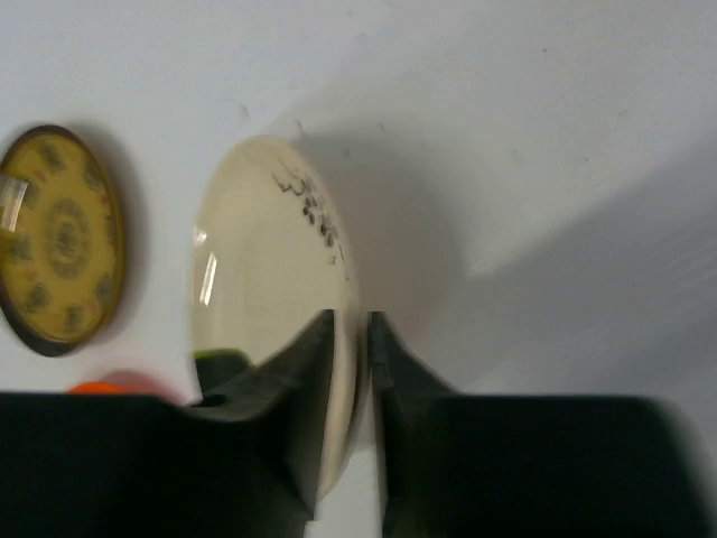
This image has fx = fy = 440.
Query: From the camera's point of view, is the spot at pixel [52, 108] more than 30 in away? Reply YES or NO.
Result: NO
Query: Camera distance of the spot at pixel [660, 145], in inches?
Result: 5.7 in
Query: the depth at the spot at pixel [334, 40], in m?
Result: 0.200 m
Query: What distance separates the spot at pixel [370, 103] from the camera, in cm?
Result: 19.3 cm
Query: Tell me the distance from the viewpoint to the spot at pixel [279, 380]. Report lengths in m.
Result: 0.086 m
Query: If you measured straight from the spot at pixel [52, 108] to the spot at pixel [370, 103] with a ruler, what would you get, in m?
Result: 0.251 m
